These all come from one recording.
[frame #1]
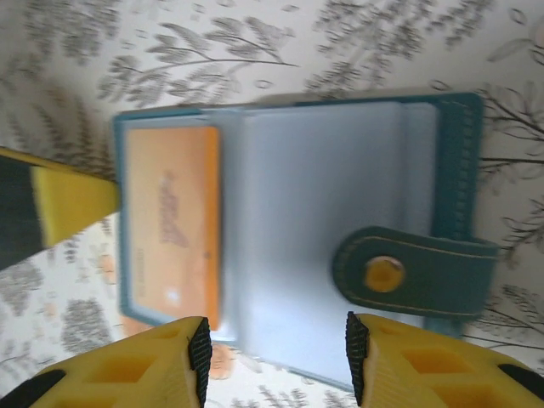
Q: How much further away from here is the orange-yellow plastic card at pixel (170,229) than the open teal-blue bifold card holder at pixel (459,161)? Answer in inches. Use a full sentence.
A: Relative to the camera, the orange-yellow plastic card at pixel (170,229) is deeper than the open teal-blue bifold card holder at pixel (459,161) by 2.0 inches.
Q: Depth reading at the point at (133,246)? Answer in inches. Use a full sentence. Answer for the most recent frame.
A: In camera coordinates, the point at (133,246) has a depth of 6.2 inches.
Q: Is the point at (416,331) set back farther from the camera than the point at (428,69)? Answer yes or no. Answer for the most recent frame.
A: No
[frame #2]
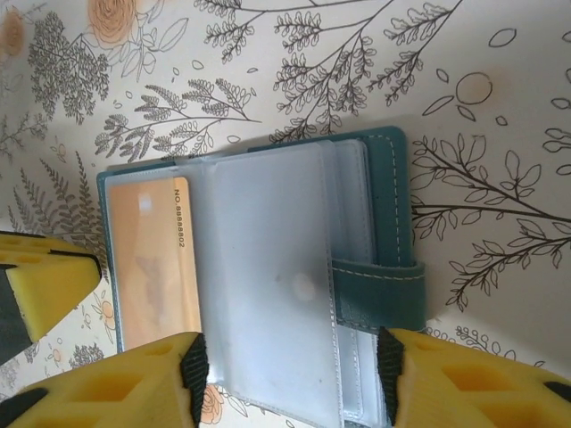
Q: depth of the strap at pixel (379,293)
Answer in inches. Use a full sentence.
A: The strap at pixel (379,293) sits 4.1 inches from the camera.
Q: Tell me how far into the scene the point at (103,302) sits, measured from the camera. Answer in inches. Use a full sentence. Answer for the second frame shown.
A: The distance between the camera and the point at (103,302) comes out to 8.0 inches.
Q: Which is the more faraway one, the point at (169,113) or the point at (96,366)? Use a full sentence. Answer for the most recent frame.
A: Of the point at (169,113) and the point at (96,366), the more remote from the camera is the point at (169,113).
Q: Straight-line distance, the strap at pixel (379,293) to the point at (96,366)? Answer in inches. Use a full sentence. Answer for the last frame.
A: The strap at pixel (379,293) and the point at (96,366) are 3.0 inches apart.
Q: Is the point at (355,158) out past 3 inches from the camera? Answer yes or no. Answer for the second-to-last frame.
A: Yes
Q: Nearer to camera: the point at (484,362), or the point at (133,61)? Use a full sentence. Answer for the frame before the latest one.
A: Between the point at (484,362) and the point at (133,61), the one more in the foreground is the point at (484,362).
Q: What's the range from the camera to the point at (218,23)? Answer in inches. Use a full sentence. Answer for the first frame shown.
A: Relative to the camera, the point at (218,23) sits at a depth of 5.2 inches.
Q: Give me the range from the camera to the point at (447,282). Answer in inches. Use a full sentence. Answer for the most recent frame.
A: Measured from the camera, the point at (447,282) is 4.2 inches away.
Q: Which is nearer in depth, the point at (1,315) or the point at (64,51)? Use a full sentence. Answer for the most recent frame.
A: In the depth comparison of the point at (1,315) and the point at (64,51), the closer one is the point at (1,315).
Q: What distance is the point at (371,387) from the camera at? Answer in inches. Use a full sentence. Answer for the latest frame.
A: The point at (371,387) appears at a camera distance of 4.6 inches.
